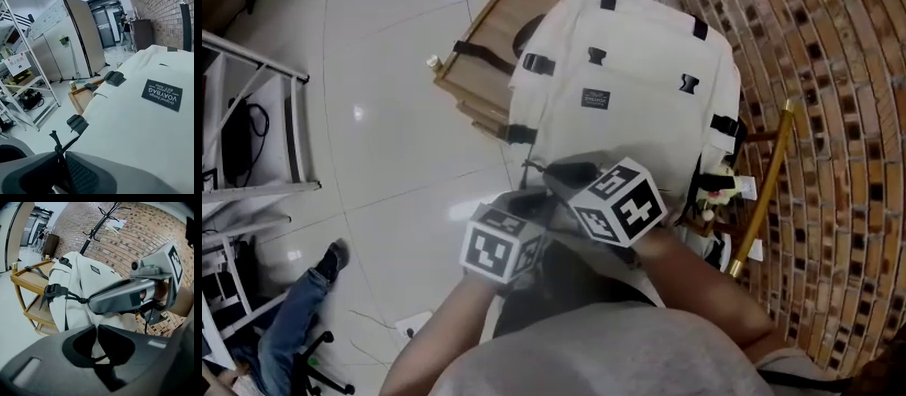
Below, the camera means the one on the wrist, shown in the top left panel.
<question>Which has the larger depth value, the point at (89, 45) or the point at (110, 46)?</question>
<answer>The point at (110, 46)</answer>
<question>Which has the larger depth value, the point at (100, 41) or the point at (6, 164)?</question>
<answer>The point at (100, 41)</answer>
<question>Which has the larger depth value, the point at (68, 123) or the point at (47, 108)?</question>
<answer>The point at (47, 108)</answer>
